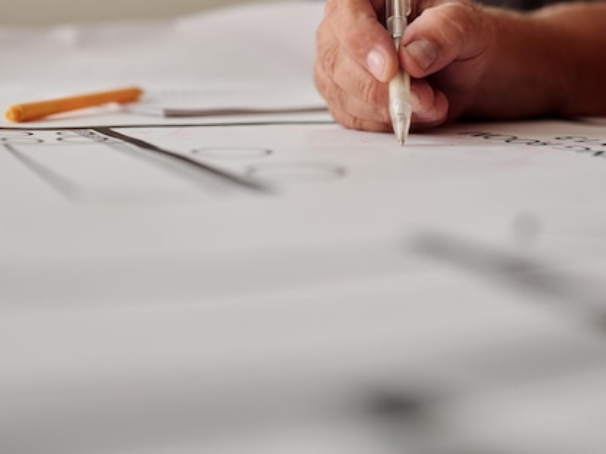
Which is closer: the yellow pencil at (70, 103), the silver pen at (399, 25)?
The silver pen
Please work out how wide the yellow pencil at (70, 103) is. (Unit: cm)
~1 cm
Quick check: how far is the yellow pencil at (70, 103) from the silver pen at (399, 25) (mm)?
~292 mm
